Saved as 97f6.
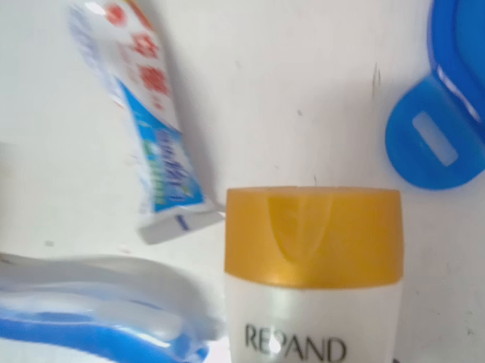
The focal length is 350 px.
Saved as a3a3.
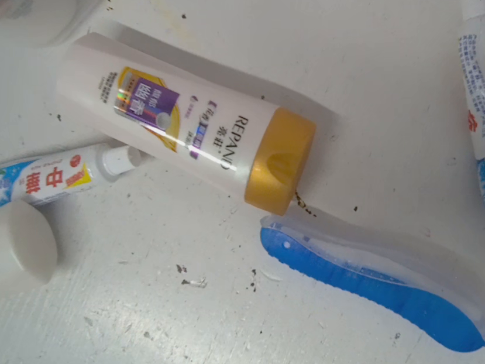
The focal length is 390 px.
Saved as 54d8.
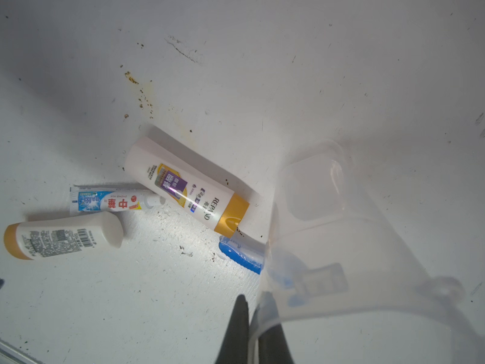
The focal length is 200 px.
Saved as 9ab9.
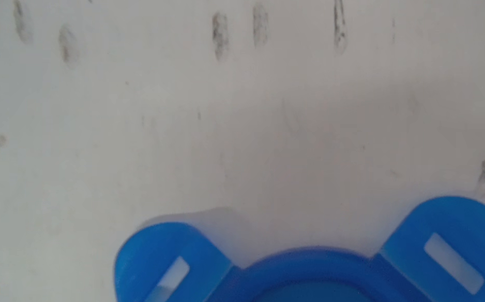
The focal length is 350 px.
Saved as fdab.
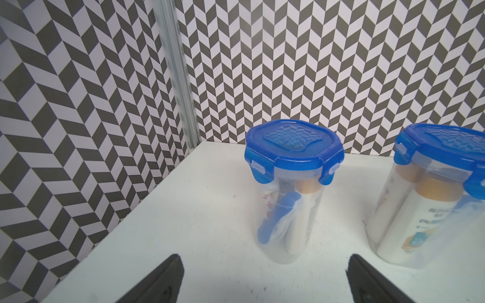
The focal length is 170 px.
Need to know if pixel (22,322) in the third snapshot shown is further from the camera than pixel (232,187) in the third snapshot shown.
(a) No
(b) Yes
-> (b) Yes
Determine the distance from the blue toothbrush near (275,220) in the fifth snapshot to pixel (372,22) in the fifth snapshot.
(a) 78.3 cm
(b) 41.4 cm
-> (b) 41.4 cm
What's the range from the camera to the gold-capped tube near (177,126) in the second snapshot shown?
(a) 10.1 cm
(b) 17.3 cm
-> (b) 17.3 cm
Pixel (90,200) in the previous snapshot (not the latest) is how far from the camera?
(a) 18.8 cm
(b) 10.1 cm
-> (b) 10.1 cm
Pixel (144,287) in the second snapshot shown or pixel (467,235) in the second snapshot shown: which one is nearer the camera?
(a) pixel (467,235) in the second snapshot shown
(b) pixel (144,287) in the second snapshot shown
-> (a) pixel (467,235) in the second snapshot shown
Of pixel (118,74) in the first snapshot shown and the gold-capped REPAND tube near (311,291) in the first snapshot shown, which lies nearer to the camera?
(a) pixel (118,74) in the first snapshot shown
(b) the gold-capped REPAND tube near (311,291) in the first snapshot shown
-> (b) the gold-capped REPAND tube near (311,291) in the first snapshot shown
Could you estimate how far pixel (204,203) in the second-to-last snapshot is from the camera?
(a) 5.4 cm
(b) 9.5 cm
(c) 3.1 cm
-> (b) 9.5 cm
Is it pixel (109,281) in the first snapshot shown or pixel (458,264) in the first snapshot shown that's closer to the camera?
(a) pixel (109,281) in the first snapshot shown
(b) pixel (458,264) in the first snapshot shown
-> (b) pixel (458,264) in the first snapshot shown
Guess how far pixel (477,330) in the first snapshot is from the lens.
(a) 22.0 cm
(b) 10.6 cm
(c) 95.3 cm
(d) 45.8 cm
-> (b) 10.6 cm
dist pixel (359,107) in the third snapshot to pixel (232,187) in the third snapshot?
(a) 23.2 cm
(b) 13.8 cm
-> (b) 13.8 cm
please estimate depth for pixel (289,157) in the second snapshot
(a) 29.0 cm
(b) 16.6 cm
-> (b) 16.6 cm
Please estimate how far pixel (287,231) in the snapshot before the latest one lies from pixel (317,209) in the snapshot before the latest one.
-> 1.0 cm
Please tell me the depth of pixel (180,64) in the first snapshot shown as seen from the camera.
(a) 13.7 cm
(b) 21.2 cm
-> (a) 13.7 cm
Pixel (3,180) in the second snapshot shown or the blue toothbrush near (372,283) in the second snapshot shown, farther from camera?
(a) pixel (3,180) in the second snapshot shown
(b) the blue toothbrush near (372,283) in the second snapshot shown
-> (a) pixel (3,180) in the second snapshot shown
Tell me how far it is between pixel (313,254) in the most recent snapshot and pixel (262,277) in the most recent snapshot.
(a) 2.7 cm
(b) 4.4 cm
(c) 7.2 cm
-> (c) 7.2 cm
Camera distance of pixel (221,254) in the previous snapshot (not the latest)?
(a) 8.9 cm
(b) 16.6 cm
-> (a) 8.9 cm
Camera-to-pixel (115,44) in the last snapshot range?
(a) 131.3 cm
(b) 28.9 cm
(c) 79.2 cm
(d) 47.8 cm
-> (b) 28.9 cm
